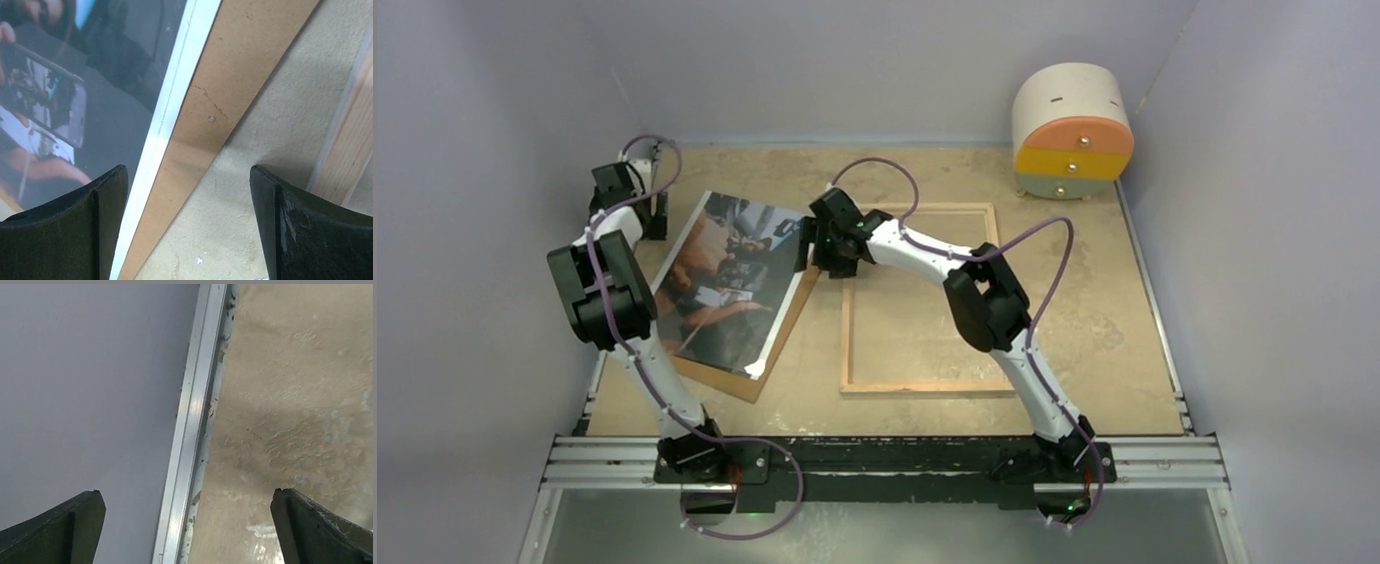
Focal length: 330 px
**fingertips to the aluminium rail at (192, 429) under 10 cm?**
Yes.

